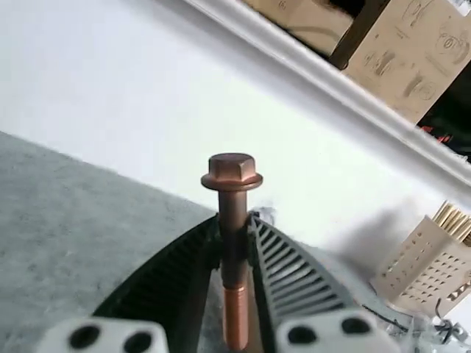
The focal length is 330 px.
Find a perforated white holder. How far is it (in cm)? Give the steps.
Pixel: (430, 268)
Edges: (401, 309), (454, 238)
Apparent size = √((454 − 401)² + (309 − 238)²) = 89 px
Physical size ≈ 15.0 cm
Distance from the camera = focal length × physical size ÷ apparent size = 330 × 15.0 ÷ 89 = 55.6 cm
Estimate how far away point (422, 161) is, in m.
0.578
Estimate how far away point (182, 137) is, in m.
0.455
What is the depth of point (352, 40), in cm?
50.4
